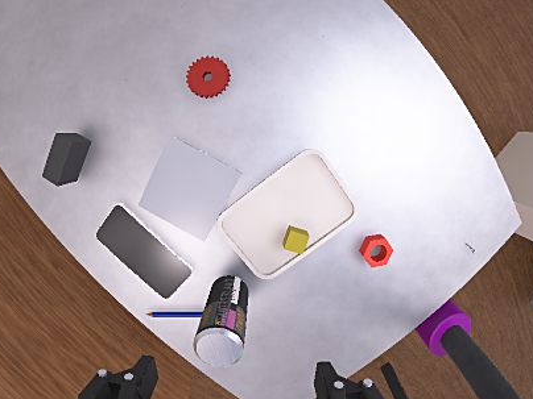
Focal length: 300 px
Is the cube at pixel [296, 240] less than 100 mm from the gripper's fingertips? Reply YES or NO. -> NO
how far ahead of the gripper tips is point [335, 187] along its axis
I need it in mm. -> 248
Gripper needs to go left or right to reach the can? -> left
